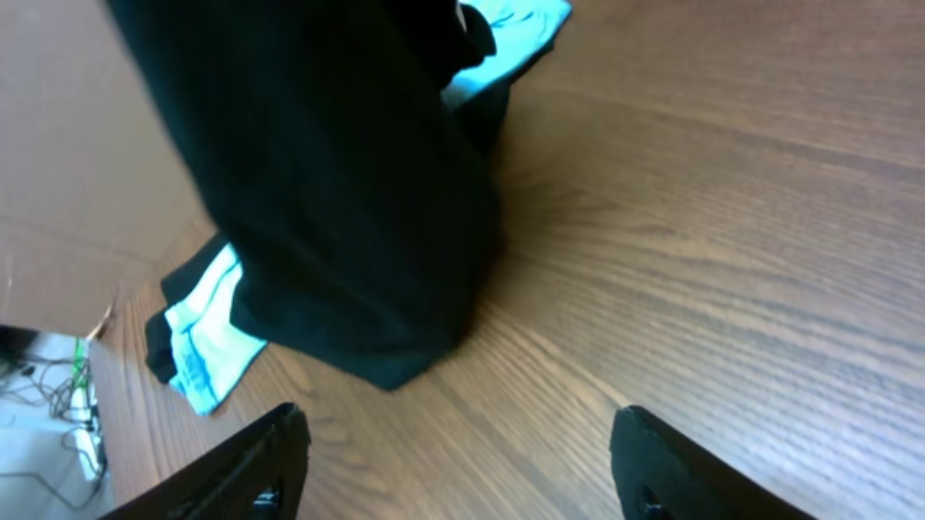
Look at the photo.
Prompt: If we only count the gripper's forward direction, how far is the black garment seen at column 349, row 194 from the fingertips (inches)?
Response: About 6.7 inches

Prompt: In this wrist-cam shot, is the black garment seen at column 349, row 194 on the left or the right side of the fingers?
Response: Left

